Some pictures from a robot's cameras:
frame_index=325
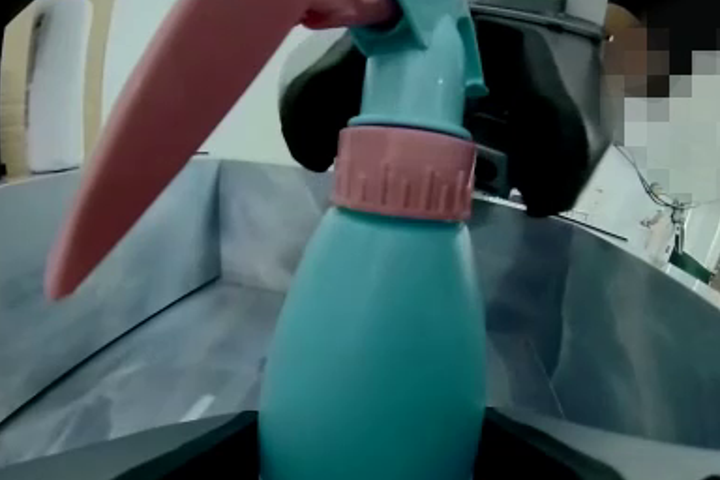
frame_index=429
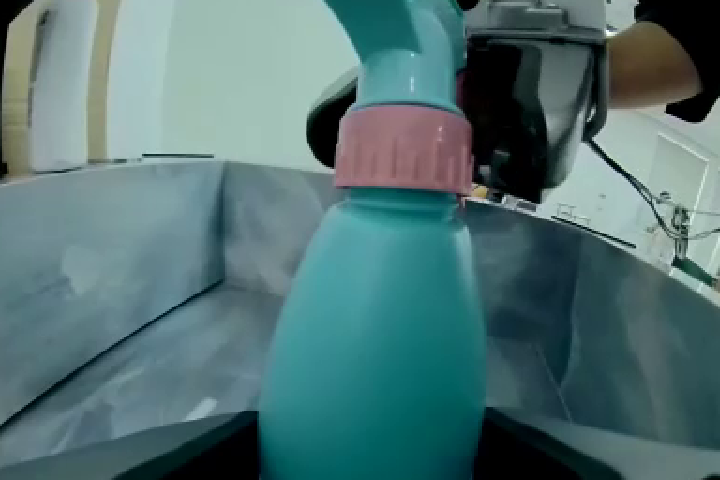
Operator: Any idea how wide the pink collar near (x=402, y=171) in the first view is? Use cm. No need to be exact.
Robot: 2 cm
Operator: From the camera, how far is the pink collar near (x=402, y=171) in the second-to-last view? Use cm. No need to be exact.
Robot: 6 cm
